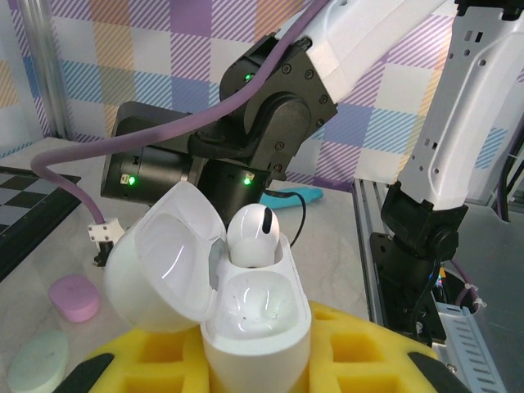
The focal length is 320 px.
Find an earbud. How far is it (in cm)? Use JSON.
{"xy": [254, 231], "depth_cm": 8.5}
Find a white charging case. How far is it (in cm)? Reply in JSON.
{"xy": [173, 280], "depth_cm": 5.8}
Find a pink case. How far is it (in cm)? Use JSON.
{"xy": [74, 294], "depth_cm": 35.1}
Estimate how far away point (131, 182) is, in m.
0.21
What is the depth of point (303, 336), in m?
0.05
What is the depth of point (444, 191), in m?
0.35
